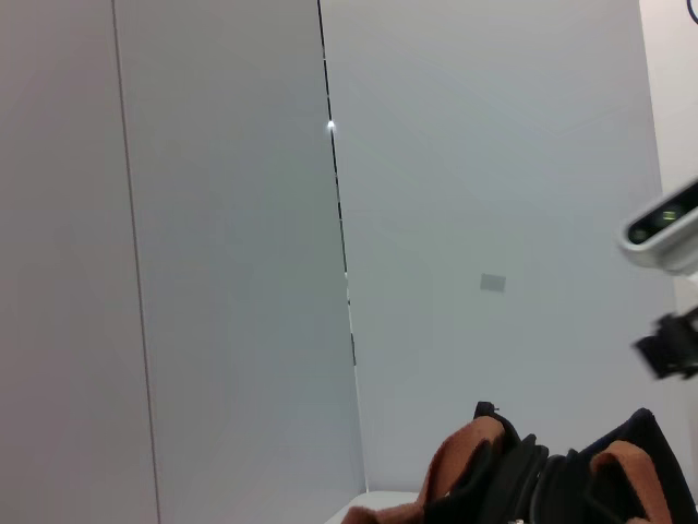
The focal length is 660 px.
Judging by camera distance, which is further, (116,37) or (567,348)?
(567,348)

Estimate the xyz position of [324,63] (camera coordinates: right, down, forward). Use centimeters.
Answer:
(-2.5, -28.8, 95.5)

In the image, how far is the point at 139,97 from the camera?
579 millimetres

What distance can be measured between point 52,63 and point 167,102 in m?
0.13

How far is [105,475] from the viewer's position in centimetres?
49.7

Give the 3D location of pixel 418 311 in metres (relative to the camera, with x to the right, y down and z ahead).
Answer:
(0.106, 0.065, 0.918)

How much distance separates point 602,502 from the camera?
30.8cm

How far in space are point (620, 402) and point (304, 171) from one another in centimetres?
49.1

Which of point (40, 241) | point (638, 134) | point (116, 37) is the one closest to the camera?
point (40, 241)

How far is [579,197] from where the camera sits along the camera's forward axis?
0.84 meters

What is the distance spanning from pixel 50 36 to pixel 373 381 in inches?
24.24

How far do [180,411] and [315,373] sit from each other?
0.907ft

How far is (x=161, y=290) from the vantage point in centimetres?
58.1

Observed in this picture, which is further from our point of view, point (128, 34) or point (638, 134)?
point (638, 134)

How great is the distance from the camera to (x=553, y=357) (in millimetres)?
853

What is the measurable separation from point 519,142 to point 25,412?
0.66 m

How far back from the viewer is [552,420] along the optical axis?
2.810 ft

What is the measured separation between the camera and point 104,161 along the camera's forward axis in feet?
1.75

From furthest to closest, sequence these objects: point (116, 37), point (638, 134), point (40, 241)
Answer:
point (638, 134) → point (116, 37) → point (40, 241)

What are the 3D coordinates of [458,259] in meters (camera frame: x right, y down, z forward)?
(0.157, -0.008, 0.894)

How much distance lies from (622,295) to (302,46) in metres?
0.52

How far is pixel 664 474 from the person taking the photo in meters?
0.34
